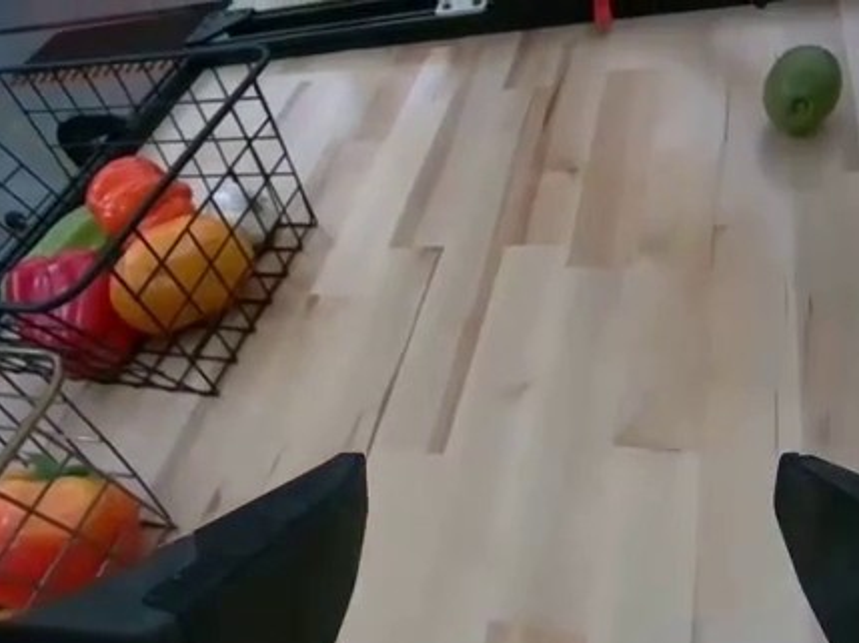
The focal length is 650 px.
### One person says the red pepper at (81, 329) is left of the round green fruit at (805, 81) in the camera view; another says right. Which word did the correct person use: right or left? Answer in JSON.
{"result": "left"}

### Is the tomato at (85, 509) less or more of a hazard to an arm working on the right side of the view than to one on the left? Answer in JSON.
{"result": "less"}

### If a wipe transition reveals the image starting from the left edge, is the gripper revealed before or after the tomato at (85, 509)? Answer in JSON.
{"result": "after"}

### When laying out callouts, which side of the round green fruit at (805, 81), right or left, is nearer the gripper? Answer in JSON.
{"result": "left"}

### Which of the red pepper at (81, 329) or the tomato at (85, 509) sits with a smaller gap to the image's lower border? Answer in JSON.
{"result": "the tomato"}

